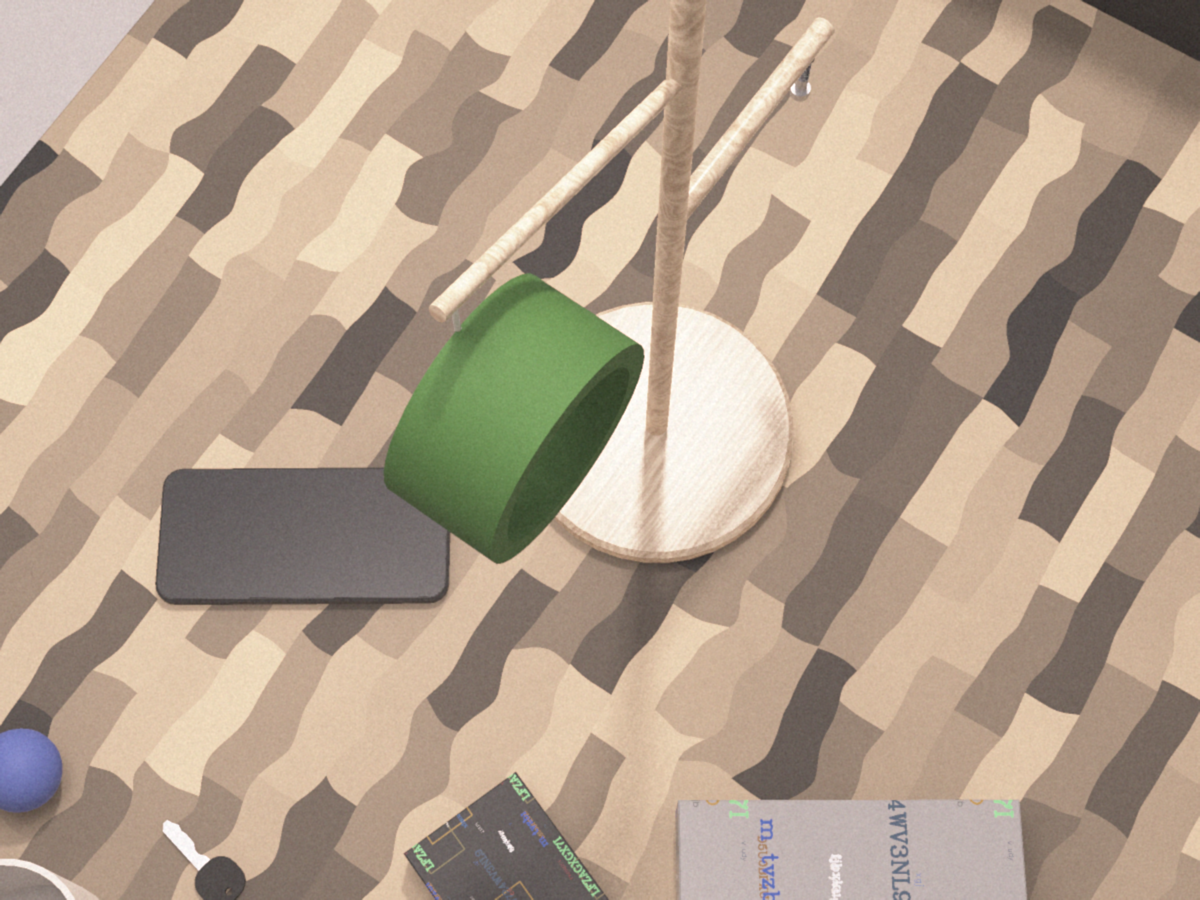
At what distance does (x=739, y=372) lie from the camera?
1.072 metres

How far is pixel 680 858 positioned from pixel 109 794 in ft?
0.995

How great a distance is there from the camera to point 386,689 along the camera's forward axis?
102.5 centimetres

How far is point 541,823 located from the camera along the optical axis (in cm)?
97.2

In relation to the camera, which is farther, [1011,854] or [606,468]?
[606,468]

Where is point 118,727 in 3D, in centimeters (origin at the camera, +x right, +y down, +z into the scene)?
(-25.7, 14.8, 101.8)

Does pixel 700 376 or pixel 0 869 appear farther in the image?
pixel 700 376

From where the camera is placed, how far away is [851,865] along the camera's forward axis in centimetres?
95.6

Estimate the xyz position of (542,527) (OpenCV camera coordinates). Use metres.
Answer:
(-0.022, 0.030, 0.729)

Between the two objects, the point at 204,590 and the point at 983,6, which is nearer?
the point at 204,590

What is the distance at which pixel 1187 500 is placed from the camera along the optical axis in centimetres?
106.1

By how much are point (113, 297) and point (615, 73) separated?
12.84 inches

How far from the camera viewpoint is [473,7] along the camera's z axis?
1.171 metres

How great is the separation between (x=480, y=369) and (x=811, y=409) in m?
0.452

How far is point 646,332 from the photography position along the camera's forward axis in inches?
42.56

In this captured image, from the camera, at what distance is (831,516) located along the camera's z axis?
105.8 centimetres

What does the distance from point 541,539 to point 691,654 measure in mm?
104
